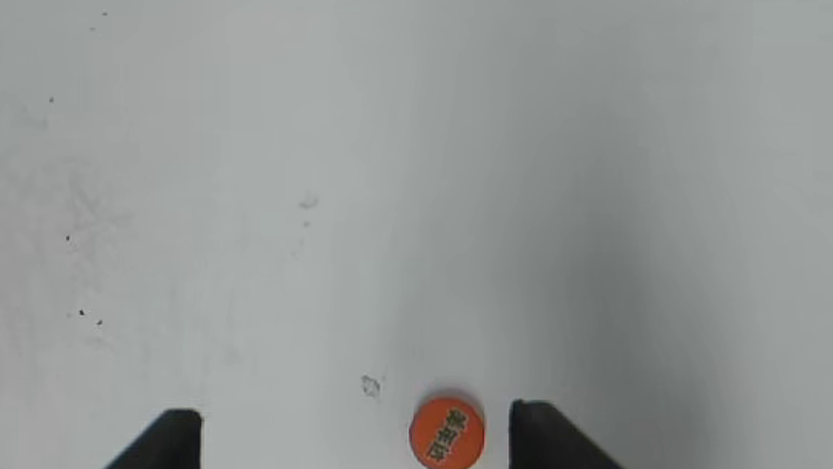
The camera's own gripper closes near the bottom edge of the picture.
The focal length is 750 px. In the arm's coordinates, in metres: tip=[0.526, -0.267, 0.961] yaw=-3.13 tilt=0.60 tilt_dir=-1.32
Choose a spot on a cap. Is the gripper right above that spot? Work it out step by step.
Cap: at (446, 432)
Going straight down, the gripper lands at: (417, 440)
Offset right in the image ≈ 0.011 m
Offset up in the image ≈ 0.003 m
Image right, in the arm's axes = (cos(yaw), sin(yaw)) = (cos(-3.13), sin(-3.13)) = (-1.000, -0.012)
Image up, in the arm's axes = (-sin(yaw), cos(yaw)) = (0.012, -1.000)
Move = offset right × image right + offset up × image up = 0.011 × (-1.000, -0.012) + 0.003 × (0.012, -1.000) = (-0.011, -0.003) m
Goal = tip + move = (0.526, -0.267) + (-0.011, -0.003) = (0.515, -0.270) m
Length of the move = √((-0.011)² + (-0.003)²) = 0.011 m
Lined up (within 0.02 m)? 0.011 < 0.02, so yes
